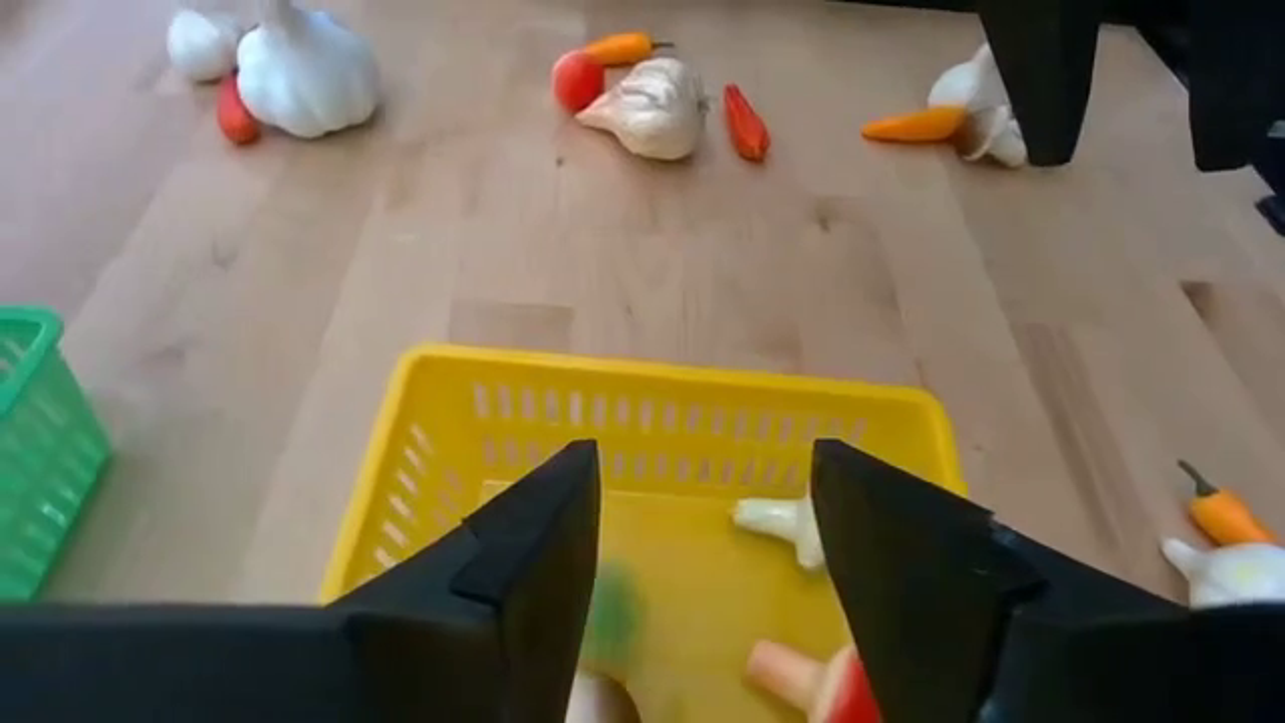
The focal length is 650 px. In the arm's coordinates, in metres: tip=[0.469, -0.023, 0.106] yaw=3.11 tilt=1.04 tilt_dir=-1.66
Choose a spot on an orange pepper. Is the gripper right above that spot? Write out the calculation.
Orange pepper: at (1219, 513)
Going straight down, the gripper lands at: (654, 656)
Error right in the picture ≈ 0.194 m
Error up in the picture ≈ 0.045 m
Picture right, in the arm's axes = (cos(yaw), sin(yaw)) = (cos(3.11), sin(3.11)) = (-1.000, 0.032)
Picture up, in the arm's axes = (-sin(yaw), cos(yaw)) = (-0.032, -1.000)
Move = error right × picture right + error up × picture up = 0.194 × (-1.000, 0.032) + 0.045 × (-0.032, -1.000) = (-0.195, -0.039) m
Goal = tip + move = (0.469, -0.023) + (-0.195, -0.039) = (0.274, -0.062) m
Distance to move = √((-0.195)² + (-0.039)²) = 0.199 m
Lined up (within 0.02 m)? 0.199 ≥ 0.02, so no
